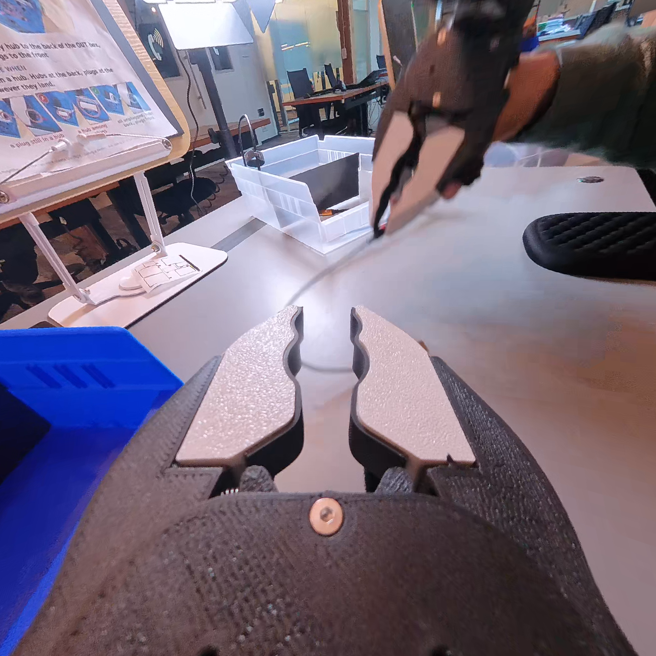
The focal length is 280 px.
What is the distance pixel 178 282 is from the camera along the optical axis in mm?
401

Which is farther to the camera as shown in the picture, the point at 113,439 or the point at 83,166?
the point at 83,166

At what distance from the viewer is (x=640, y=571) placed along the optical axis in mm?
133

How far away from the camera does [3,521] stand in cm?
19.1

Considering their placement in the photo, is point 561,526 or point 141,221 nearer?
point 561,526

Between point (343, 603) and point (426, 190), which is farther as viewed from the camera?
point (426, 190)

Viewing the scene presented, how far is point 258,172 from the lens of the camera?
0.422 m

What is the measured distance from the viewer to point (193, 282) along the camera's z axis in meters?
0.406

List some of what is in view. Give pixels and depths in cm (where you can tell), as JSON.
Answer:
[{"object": "blue bin", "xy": [71, 390], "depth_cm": 20.8}, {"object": "clear plastic bin", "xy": [305, 191]}, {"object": "white document stand", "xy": [117, 284], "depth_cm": 42.3}]

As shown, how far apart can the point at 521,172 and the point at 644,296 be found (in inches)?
15.67

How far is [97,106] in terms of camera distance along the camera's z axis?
0.310m

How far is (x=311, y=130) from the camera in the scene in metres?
3.359

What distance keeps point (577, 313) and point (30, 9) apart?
60.5 centimetres

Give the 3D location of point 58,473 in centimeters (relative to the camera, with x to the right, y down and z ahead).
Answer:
(-20.7, 11.2, 21.2)

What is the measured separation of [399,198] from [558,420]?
205 mm

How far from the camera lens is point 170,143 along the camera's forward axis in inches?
14.22

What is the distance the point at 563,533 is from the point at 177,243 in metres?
0.599

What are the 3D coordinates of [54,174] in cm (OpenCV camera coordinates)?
(-26.2, -14.7, 26.4)
